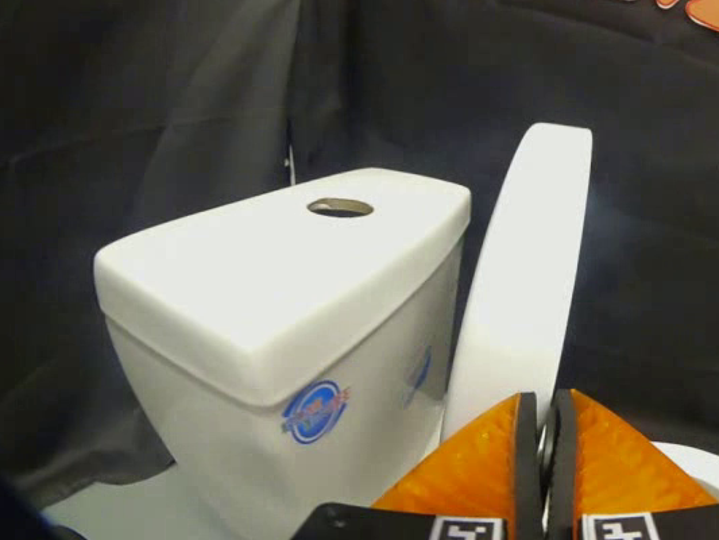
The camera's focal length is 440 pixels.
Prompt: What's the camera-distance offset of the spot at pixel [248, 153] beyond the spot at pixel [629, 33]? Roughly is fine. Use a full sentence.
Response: How much farther the spot at pixel [248, 153] is than the spot at pixel [629, 33] from the camera: 337 mm.

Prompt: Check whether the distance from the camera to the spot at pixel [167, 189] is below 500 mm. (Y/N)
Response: N

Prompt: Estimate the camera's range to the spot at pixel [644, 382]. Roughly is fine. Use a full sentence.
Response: The image puts the spot at pixel [644, 382] at a depth of 887 mm.

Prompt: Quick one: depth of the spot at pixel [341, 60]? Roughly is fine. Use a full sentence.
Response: From the viewpoint of this photo, the spot at pixel [341, 60] is 964 mm away.

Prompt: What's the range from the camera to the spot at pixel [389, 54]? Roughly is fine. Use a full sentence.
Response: Along the camera's viewing axis, the spot at pixel [389, 54] is 881 mm out.

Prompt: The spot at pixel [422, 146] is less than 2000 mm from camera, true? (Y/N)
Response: Y

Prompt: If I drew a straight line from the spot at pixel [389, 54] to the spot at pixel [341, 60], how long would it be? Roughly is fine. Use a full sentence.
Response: Going straight from the spot at pixel [389, 54] to the spot at pixel [341, 60] covers 141 mm.

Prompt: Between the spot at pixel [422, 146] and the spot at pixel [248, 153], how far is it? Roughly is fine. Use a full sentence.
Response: The spot at pixel [422, 146] lies at a distance from the spot at pixel [248, 153] of about 398 mm.

